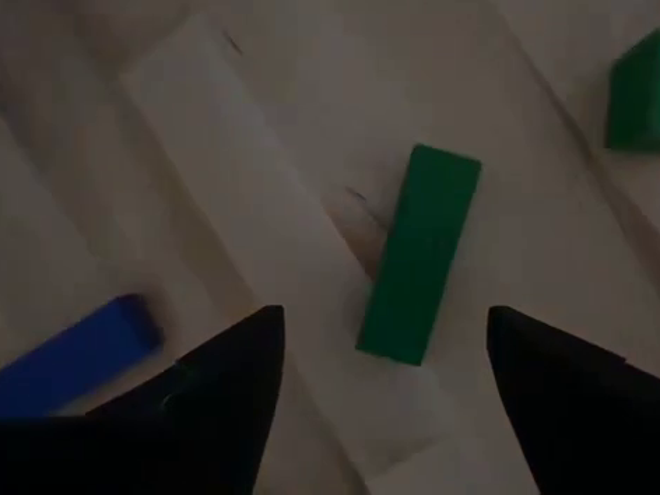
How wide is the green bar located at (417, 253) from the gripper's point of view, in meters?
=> I'd estimate 0.023 m.
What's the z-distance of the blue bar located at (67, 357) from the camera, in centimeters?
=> About 17.5 cm.
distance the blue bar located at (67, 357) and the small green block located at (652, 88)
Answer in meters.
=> Looks like 0.229 m.
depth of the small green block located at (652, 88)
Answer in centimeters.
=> It's roughly 14.7 cm from the lens.
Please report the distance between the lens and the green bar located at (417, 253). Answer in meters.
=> Approximately 0.157 m.
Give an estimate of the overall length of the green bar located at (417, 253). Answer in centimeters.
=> Estimated 7.5 cm.
